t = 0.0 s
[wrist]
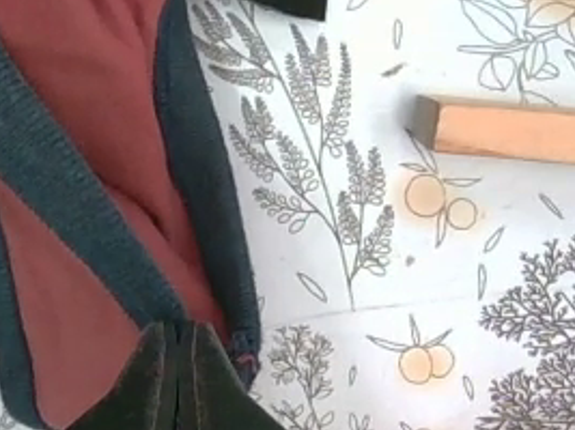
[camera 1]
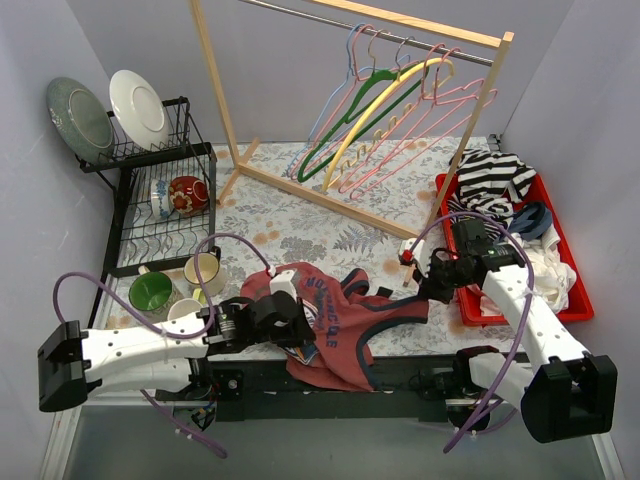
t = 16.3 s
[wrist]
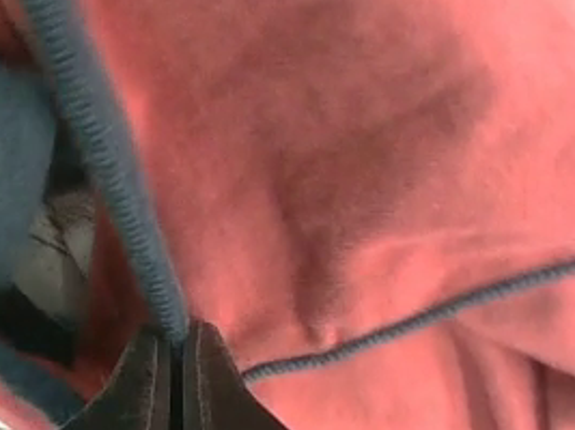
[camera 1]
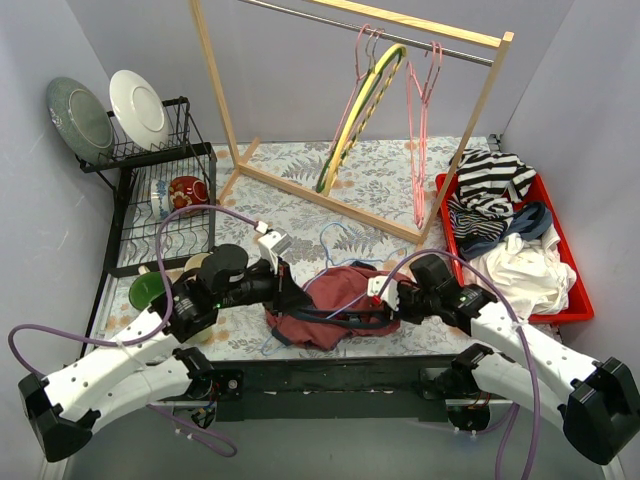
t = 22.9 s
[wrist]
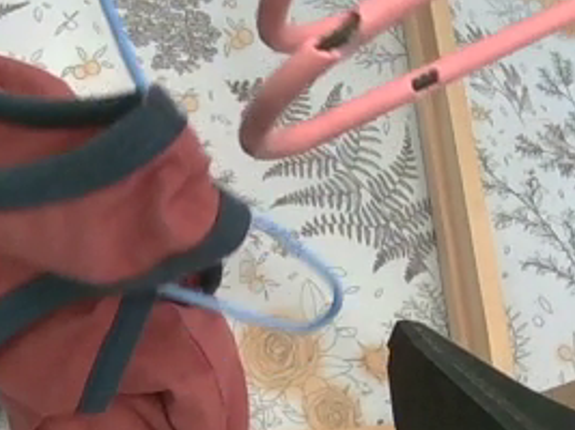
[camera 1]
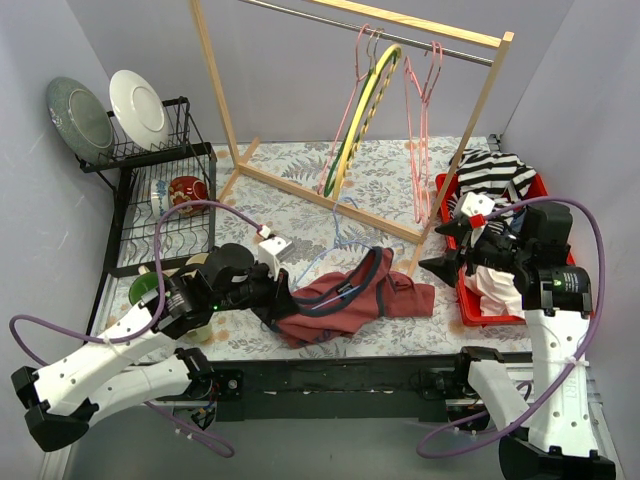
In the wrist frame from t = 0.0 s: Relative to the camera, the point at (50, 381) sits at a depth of eight inches.
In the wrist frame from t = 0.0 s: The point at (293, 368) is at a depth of nine inches.
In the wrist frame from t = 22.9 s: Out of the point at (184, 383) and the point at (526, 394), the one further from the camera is the point at (184, 383).
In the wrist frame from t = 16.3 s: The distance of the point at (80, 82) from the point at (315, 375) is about three inches.
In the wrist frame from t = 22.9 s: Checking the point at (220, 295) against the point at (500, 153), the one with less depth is the point at (220, 295).
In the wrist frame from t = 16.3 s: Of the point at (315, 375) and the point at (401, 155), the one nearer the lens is the point at (401, 155).
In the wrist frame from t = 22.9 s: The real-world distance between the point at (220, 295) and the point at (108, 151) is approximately eight inches.
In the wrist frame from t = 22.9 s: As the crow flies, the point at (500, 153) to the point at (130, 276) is twelve inches.
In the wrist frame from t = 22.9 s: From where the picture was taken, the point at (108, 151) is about ten inches away.
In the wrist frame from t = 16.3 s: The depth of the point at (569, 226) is five inches.
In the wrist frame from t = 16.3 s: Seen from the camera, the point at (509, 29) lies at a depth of four inches.
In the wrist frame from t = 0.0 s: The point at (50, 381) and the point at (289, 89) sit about four inches from each other.
